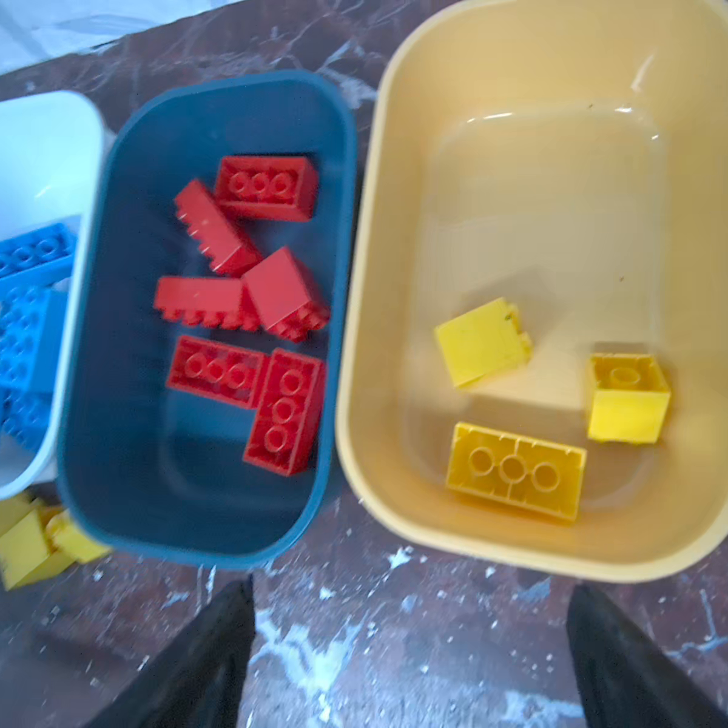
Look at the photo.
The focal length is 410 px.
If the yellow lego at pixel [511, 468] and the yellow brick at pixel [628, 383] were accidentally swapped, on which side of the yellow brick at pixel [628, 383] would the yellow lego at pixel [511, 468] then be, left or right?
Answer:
right
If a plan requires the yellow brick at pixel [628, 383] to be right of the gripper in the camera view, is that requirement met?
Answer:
yes
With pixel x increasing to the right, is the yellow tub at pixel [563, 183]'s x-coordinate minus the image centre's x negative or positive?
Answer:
positive
